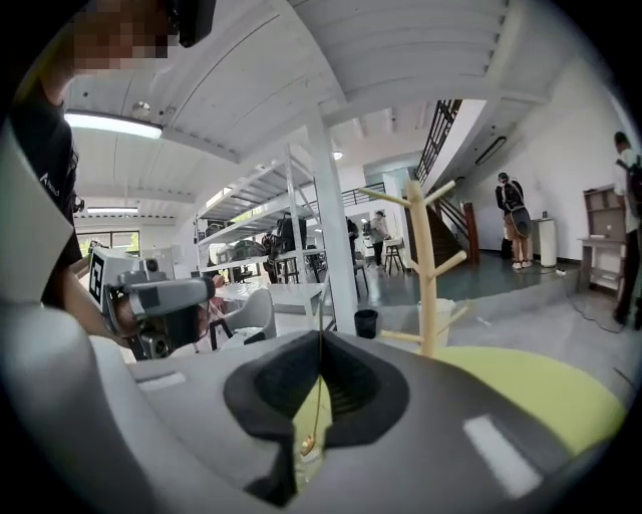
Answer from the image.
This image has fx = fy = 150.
Query: For my depth test, please say which of pixel [439, 170] and pixel [264, 315] is the farther object.
Result: Pixel [439, 170]
Query: Depth estimate for pixel [406, 299], please. (Unit: centimeters)
Result: About 180cm
Query: Give the depth of pixel [295, 238] relative to the camera. (Unit: centimeters)
Result: About 131cm
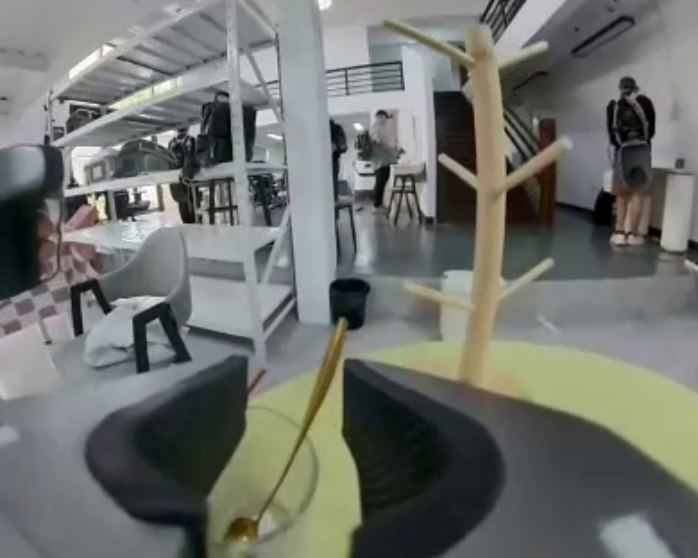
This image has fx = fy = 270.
Query: For my depth test, please say which of pixel [337, 101] and pixel [496, 95] is the farther object.
Result: Pixel [337, 101]
Query: Depth estimate for pixel [88, 72], please. (Unit: centimeters)
Result: About 97cm
Query: Give the depth of pixel [416, 0] relative to the camera. (Unit: centimeters)
Result: About 492cm
